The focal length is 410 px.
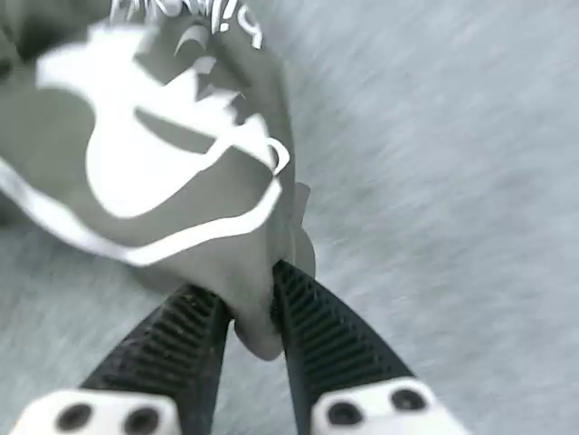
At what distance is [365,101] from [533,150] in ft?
0.409

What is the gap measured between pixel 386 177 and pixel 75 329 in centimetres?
22.0

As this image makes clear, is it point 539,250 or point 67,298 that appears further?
point 539,250

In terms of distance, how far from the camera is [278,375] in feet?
0.930

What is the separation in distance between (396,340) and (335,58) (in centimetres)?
19.7

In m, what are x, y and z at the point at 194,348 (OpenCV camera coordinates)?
(-0.020, 0.031, 0.094)

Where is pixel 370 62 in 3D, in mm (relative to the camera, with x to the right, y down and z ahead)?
(53, -92, 255)

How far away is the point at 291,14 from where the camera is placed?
9.53 inches

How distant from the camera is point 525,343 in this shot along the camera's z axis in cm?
31.2

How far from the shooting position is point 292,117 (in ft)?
0.833

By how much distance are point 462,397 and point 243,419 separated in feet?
0.543

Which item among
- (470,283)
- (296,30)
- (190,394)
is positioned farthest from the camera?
(470,283)

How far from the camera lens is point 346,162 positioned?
265 millimetres

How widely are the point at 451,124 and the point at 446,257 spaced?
9.1 cm

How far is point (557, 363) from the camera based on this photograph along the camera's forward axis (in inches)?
12.64

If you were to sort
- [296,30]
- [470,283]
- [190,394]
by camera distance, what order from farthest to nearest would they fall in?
[470,283] > [296,30] > [190,394]

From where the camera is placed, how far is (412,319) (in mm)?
294

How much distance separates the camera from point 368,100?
0.851ft

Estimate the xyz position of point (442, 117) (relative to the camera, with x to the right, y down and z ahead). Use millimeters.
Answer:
(103, -61, 268)

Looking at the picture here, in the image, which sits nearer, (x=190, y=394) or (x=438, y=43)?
(x=190, y=394)

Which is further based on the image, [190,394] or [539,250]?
[539,250]

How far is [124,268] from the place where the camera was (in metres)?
0.255

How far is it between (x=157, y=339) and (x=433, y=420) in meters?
0.060
